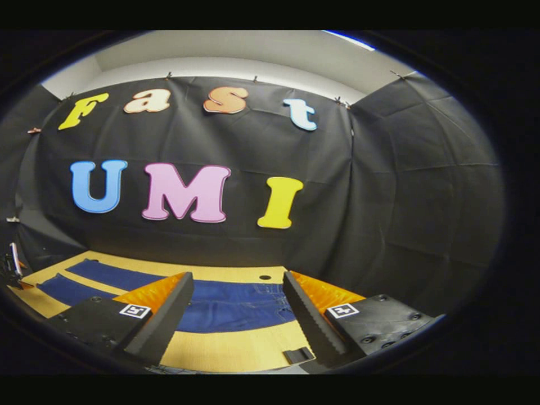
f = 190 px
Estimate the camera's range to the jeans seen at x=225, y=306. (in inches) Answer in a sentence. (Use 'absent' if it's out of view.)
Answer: The jeans seen at x=225, y=306 sits about 22.4 inches away.
